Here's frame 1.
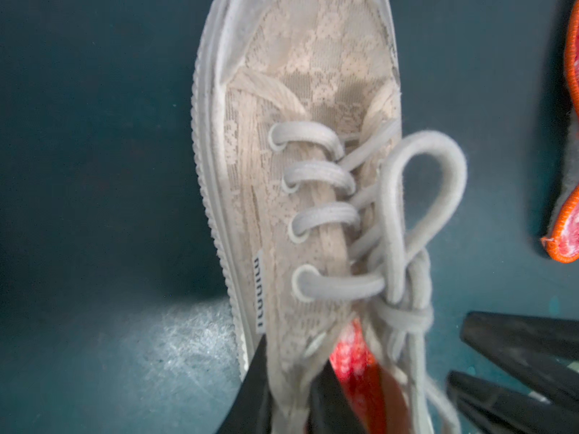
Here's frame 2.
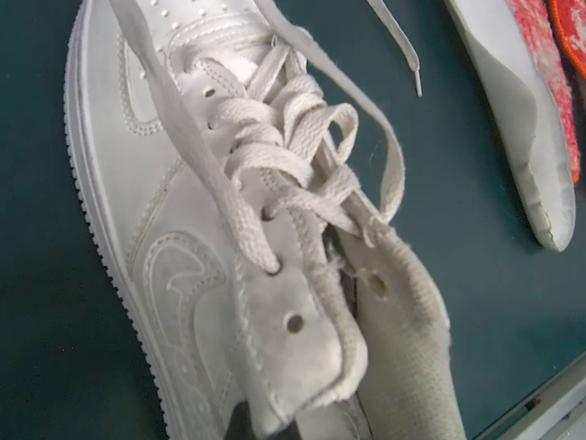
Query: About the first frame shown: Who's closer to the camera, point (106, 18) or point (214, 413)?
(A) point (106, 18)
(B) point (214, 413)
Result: A
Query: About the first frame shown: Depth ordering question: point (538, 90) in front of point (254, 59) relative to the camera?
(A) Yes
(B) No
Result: B
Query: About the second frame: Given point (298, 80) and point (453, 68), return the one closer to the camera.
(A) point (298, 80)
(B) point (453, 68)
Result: A
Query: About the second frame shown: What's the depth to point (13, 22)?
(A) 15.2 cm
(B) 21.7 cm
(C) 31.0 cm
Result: A
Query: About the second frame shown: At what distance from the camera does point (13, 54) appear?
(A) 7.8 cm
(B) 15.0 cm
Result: B
